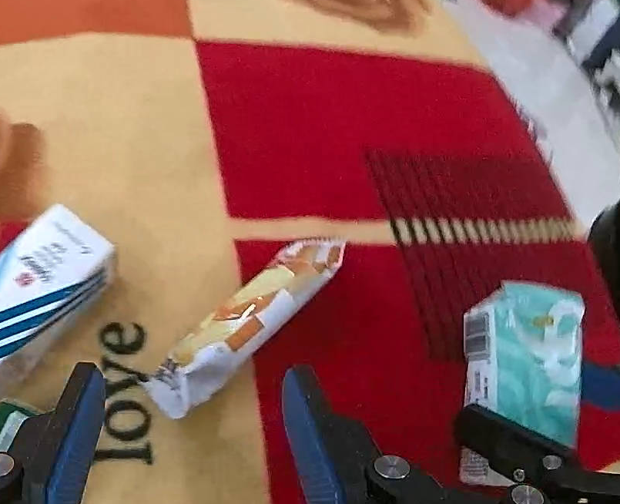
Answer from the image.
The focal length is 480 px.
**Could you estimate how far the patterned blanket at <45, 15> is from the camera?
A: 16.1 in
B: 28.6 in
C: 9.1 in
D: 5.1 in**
C

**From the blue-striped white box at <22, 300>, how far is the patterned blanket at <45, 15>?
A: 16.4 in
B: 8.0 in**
B

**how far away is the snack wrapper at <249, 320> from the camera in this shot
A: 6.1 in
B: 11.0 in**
A

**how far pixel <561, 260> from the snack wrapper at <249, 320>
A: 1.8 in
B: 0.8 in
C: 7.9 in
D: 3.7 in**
C

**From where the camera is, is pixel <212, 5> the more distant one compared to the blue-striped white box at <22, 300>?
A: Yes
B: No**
A

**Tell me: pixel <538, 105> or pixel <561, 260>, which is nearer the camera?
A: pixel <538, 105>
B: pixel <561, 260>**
B

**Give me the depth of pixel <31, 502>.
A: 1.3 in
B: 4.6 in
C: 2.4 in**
C

